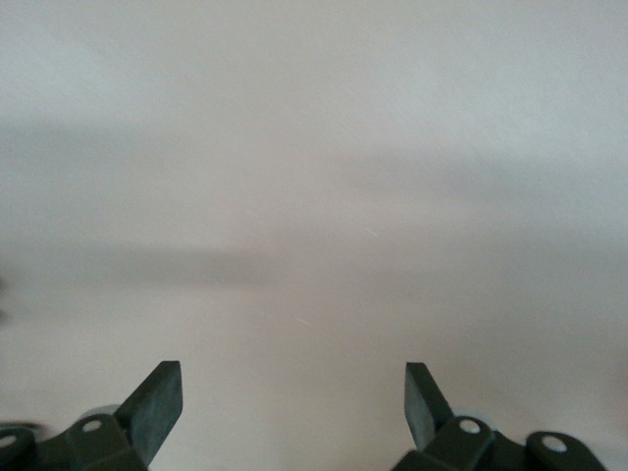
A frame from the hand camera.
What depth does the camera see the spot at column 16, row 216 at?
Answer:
27.6 cm
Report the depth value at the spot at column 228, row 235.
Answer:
29.6 cm
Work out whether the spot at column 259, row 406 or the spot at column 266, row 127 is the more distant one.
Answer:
the spot at column 259, row 406
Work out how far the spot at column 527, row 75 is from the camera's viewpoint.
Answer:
28.3 cm
